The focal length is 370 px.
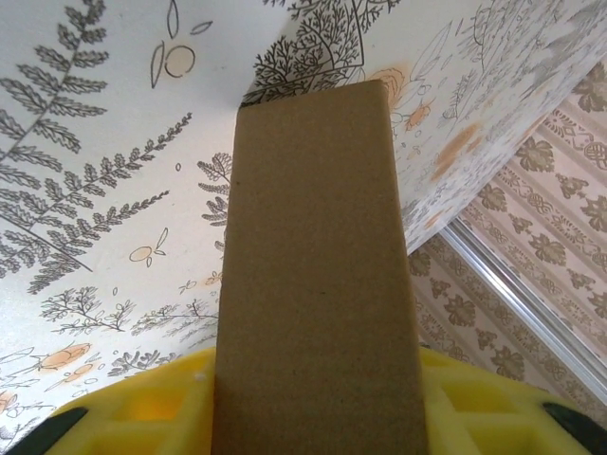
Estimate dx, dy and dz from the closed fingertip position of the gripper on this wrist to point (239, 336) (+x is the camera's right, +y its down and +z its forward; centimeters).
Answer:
(-1.6, -1.2, -1.7)

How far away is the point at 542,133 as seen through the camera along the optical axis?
54.4 cm

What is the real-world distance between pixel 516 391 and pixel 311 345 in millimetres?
38

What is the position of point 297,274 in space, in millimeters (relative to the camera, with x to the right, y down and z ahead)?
(-2, 10, 79)

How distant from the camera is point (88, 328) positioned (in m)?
0.146

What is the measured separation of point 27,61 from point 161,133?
0.033 metres

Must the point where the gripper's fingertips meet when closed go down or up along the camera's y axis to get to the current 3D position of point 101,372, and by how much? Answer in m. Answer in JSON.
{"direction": "down", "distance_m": 0.041}

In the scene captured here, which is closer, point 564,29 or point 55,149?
point 55,149

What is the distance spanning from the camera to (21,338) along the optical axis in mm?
123

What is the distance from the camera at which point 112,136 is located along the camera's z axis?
0.084 m

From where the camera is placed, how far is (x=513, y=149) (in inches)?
21.36

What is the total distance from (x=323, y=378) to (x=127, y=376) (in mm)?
200

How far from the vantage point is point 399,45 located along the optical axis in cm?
13.1

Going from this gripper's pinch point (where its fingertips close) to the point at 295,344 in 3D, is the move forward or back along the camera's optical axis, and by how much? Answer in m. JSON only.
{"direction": "back", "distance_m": 0.020}

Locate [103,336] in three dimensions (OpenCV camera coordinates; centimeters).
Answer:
(-8.9, 4.8, 16.1)

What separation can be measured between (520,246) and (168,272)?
0.741 metres

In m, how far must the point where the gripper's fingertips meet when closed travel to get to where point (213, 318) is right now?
0.165

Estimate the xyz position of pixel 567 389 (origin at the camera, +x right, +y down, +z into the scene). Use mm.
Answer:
(514, 318, 721)

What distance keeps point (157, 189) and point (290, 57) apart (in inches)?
2.10

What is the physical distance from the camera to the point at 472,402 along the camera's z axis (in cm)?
7.2

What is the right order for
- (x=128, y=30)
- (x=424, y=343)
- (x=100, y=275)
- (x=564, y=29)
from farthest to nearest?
1. (x=424, y=343)
2. (x=564, y=29)
3. (x=100, y=275)
4. (x=128, y=30)

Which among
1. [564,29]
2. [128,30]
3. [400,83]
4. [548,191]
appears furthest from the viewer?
[548,191]

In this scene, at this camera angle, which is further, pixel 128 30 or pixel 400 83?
pixel 400 83

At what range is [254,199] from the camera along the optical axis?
0.288 ft

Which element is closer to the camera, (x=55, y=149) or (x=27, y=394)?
(x=55, y=149)

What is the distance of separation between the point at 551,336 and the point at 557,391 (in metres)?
0.104

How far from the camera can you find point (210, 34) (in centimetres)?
7.9
